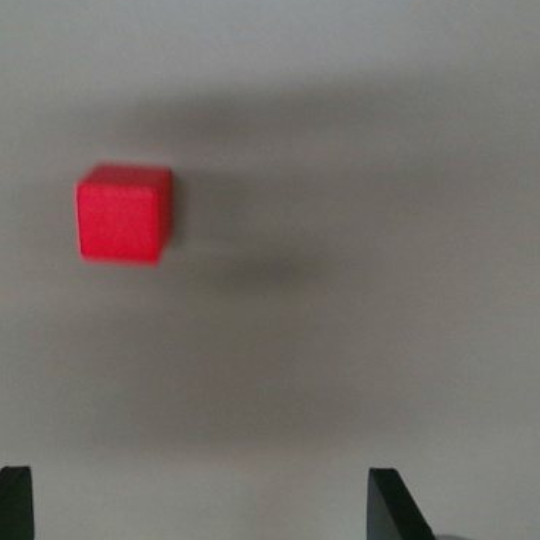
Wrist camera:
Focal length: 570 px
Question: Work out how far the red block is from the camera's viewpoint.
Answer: 32.8 cm

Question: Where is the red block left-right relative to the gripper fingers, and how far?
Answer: left 5.6 cm

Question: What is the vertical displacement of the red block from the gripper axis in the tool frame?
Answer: up 8.6 cm

